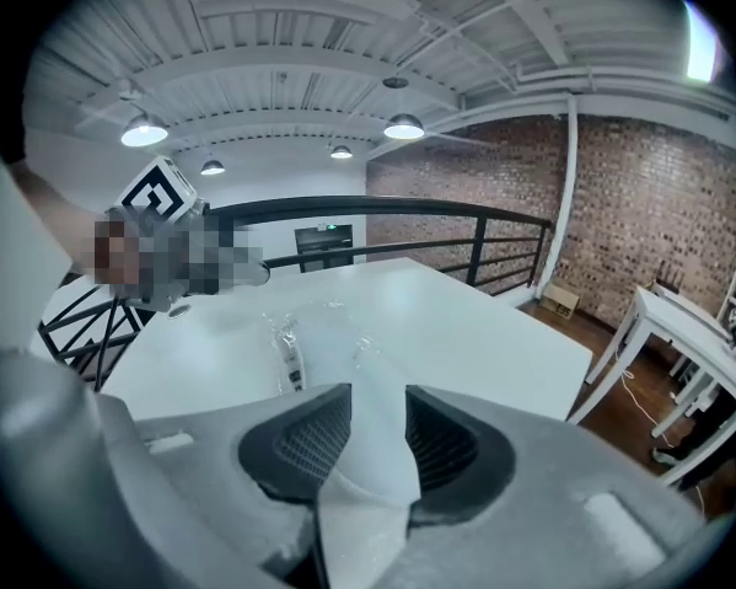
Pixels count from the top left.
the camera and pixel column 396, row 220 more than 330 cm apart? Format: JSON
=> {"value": true}
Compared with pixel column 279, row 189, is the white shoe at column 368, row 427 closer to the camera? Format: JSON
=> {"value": true}
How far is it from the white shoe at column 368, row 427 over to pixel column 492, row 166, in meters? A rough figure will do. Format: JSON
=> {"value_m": 3.34}
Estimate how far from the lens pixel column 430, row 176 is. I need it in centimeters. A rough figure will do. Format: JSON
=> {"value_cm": 319}
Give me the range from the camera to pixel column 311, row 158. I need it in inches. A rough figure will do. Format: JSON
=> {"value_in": 175}
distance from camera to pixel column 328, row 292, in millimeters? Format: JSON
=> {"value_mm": 437}
